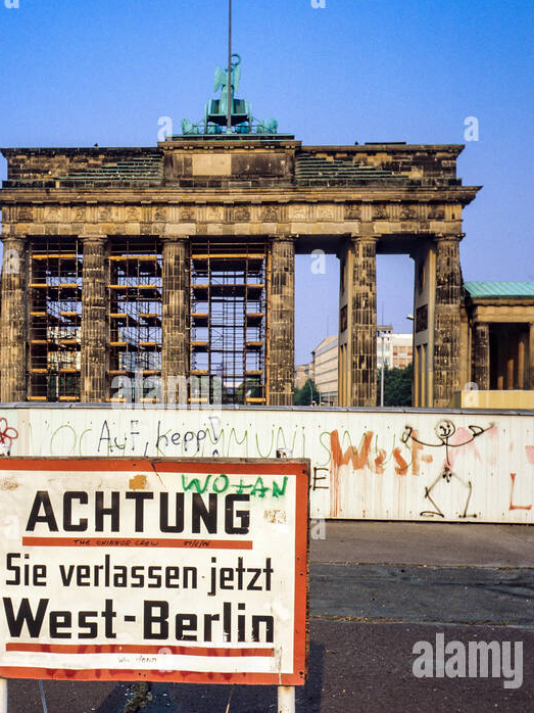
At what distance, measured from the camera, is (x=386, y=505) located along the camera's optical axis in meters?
15.6

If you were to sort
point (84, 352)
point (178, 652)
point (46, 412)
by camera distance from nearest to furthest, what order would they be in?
1. point (178, 652)
2. point (46, 412)
3. point (84, 352)

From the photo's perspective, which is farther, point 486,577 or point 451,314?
point 451,314

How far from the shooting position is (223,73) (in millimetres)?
64229

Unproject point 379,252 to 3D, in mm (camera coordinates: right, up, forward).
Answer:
(6898, 6387, 54940)

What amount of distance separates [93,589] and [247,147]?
44.9 meters

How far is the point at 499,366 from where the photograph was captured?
195 ft

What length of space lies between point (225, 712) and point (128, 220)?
139 ft

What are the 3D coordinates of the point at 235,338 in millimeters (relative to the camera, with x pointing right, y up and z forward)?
(-2250, 1168, 58024)

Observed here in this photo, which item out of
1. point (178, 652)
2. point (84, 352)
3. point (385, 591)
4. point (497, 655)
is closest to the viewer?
point (178, 652)

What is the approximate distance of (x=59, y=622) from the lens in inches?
145

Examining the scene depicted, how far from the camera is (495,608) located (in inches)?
353

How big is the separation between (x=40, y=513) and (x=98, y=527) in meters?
0.28

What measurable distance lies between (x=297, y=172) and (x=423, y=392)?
14439 mm

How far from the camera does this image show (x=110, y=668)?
3652 millimetres

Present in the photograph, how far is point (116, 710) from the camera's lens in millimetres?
5469

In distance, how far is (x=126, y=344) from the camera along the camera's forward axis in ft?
158

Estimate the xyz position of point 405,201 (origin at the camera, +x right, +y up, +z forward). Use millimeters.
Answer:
(7227, 8105, 46963)

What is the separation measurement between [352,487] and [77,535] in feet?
40.2

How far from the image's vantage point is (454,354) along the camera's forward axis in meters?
47.5

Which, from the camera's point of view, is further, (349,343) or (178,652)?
(349,343)

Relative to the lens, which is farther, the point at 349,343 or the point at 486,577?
the point at 349,343

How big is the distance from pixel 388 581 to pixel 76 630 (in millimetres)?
7170
